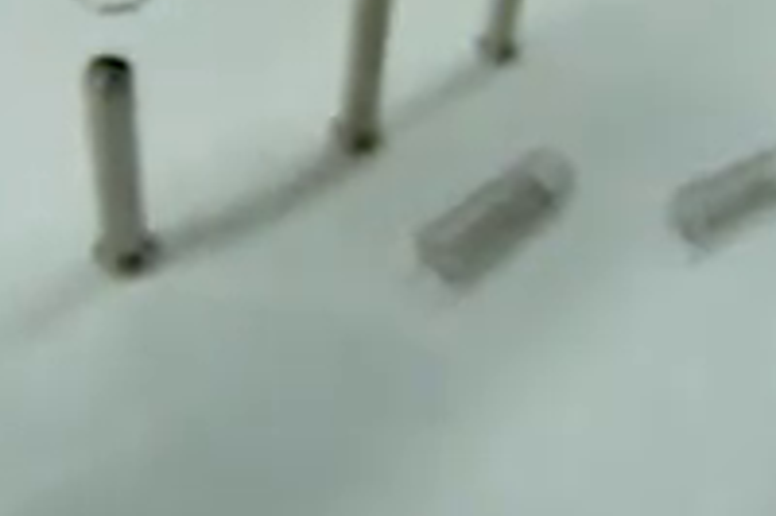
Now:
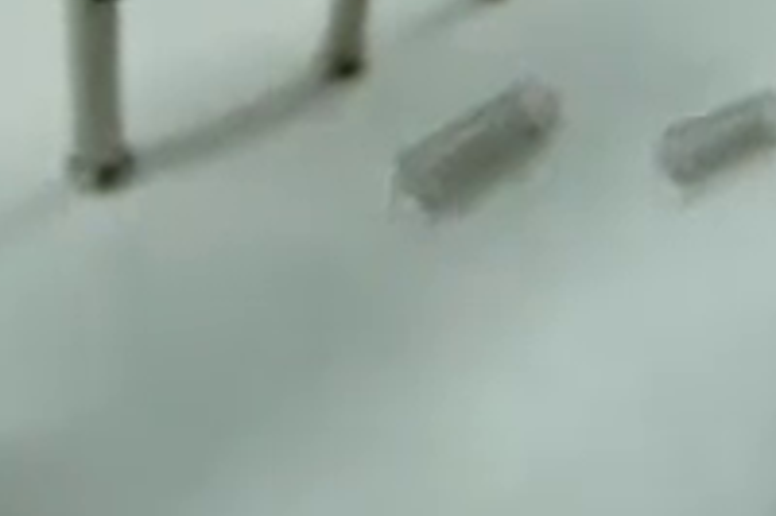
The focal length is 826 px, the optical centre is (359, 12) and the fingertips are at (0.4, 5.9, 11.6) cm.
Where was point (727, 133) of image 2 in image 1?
[735, 190]
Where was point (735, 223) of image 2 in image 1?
[743, 277]
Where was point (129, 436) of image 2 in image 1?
[156, 508]
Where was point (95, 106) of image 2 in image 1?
[117, 193]
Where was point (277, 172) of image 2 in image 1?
[297, 251]
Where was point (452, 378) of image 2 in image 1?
[470, 443]
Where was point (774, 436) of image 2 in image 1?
out of view
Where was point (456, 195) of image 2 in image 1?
[473, 264]
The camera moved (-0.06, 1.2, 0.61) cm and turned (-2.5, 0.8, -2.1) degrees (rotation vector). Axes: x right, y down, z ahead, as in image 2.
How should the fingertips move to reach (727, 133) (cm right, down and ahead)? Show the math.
In image 1: (735, 190)
Lens distortion: too large to triangulate
Depth by eye ≈ 22.5 cm
Right of the camera ≈ 10.9 cm
Down from the camera ≈ 3.6 cm
From the fingertips = (right, down, depth) - fingertips = (10.9, 3.6, 22.5) - (0.4, 5.9, 11.6) = (10.5, -2.3, 10.9) cm
Between the fingers? no
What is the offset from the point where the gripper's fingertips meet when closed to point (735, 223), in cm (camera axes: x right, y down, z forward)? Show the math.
In image 1: (743, 277)
Lens distortion: too large to triangulate
Depth by eye ≈ 20.7 cm
Right of the camera ≈ 10.4 cm
Down from the camera ≈ 5.8 cm
From the fingertips = (right, down, depth) - fingertips = (10.4, 5.8, 20.7) - (0.4, 5.9, 11.6) = (10.0, -0.1, 9.1) cm
Between the fingers? no
